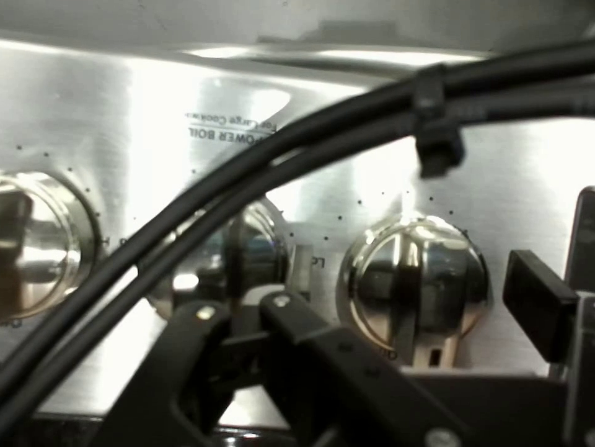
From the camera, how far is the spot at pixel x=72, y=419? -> It's roughly 18.3 centimetres from the lens.
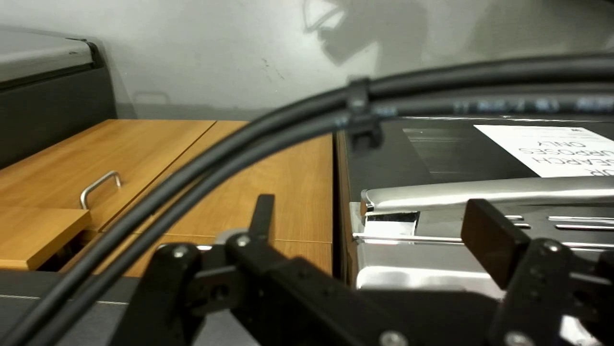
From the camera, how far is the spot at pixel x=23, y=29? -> It's roughly 117.9 centimetres from the lens.
